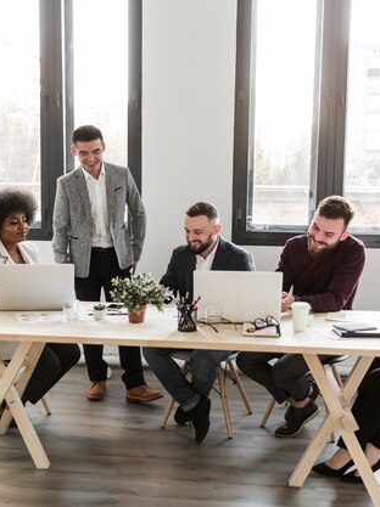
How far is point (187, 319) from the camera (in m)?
2.945
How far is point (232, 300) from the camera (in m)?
3.008
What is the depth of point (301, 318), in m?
2.928
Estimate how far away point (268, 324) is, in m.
2.945
